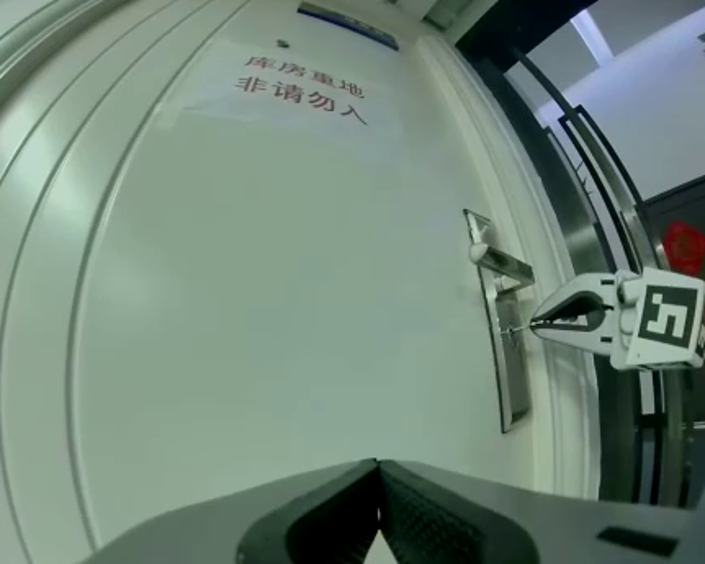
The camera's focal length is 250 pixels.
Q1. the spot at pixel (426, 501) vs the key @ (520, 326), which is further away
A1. the key @ (520, 326)

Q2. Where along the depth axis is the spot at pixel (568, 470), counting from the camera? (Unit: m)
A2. 0.232 metres

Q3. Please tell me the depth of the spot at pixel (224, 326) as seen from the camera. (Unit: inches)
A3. 7.0 inches

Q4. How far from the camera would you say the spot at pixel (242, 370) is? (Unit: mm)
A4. 171 millimetres

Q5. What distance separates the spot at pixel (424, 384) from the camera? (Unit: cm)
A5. 22.5 centimetres

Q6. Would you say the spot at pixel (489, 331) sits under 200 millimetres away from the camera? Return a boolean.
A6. false

